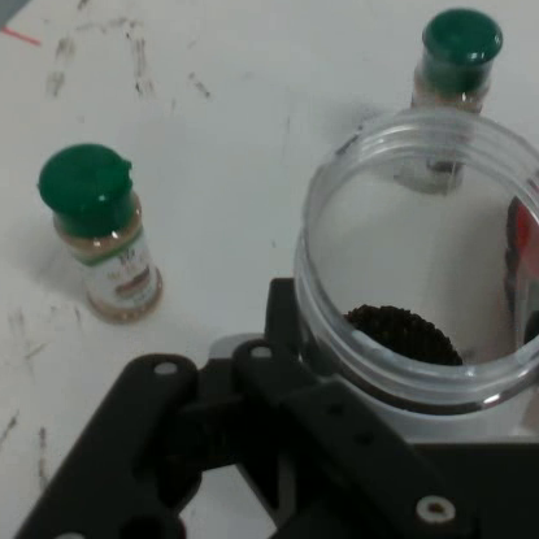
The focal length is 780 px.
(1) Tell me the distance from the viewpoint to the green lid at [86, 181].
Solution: About 319 mm
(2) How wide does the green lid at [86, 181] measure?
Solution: About 36 mm
